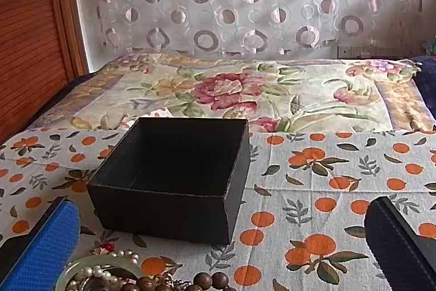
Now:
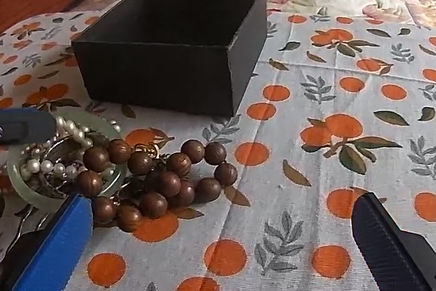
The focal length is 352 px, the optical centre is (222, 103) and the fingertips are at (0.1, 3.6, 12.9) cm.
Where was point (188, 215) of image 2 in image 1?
out of view
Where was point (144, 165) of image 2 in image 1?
out of view
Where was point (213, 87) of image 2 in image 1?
[211, 223]
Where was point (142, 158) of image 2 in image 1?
[164, 290]
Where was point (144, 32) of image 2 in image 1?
[142, 162]
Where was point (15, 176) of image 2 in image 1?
out of view
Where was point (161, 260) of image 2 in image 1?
out of view
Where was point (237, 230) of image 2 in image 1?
out of view
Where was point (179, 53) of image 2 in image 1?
[182, 201]
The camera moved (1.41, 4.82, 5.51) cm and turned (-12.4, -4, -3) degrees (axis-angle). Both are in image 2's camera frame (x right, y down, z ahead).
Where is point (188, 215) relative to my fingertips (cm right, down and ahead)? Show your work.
Same point in image 1: out of view, so can't triangulate
Depth by eye ~ 18.7 cm
Right of the camera ~ -1.9 cm
Down from the camera ~ 6.2 cm
From the fingertips = (right, down, depth) - fingertips = (-1.9, 6.2, 18.7) - (0.1, 3.6, 12.9) = (-2.0, 2.6, 5.8) cm
Between the fingers? no
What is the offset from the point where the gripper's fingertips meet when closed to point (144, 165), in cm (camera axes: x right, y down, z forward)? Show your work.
Same point in image 1: out of view, so can't triangulate
Depth by eye ~ 18.4 cm
Right of the camera = (x - centre x) * depth / focal length = (144 - 222) * 18.4 / 352 = -4.1 cm
Down from the camera = (y - centre y) * depth / focal length = (165 - 103) * 18.4 / 352 = 3.2 cm
From the fingertips = (right, down, depth) - fingertips = (-4.1, 3.2, 18.4) - (0.1, 3.6, 12.9) = (-4.2, -0.4, 5.5) cm
Between the fingers? no
